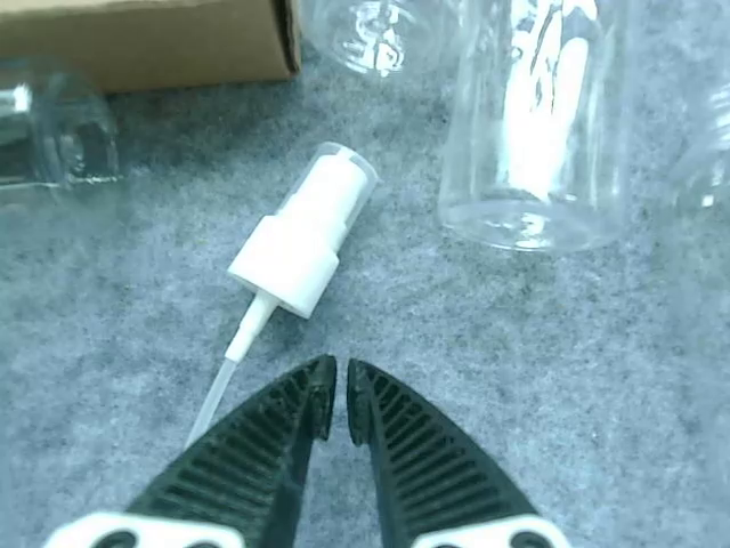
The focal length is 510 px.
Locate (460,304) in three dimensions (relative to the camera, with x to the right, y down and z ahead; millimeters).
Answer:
(22, 8, 138)

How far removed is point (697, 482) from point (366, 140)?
0.126 meters

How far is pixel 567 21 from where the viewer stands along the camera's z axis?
150mm

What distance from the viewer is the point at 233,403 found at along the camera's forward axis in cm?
13.3

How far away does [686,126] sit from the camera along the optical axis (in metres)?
0.147

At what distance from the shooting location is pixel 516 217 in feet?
0.464

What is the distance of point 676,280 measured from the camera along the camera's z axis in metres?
0.140

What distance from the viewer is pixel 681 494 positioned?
133 millimetres

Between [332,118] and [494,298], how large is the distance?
67 mm

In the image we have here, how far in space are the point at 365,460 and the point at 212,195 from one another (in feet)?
0.267

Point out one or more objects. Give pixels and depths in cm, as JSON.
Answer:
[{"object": "cardboard box", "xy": [148, 45], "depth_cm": 11.9}]

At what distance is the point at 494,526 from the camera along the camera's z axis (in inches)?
2.94

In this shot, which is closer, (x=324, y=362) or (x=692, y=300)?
(x=324, y=362)

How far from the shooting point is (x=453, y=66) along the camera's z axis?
0.148 metres

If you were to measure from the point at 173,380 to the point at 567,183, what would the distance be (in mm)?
118

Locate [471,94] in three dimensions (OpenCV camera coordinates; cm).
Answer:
(2.7, -5.1, 14.6)
